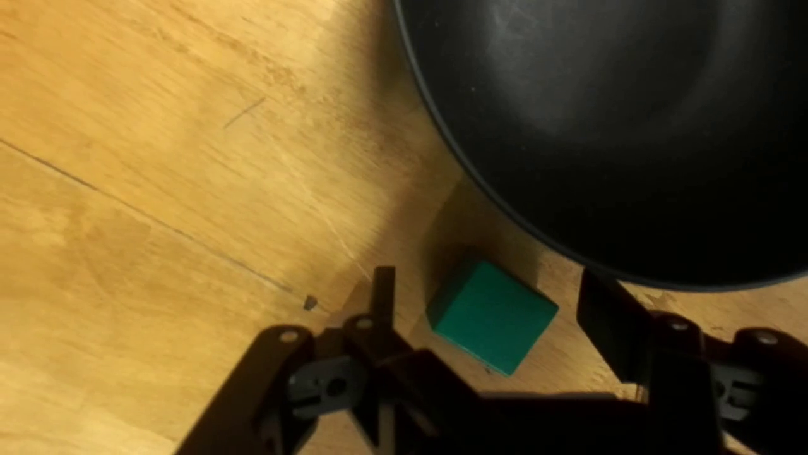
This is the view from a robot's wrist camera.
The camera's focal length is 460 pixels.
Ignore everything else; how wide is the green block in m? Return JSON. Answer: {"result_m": 0.040}
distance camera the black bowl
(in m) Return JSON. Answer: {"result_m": 0.170}
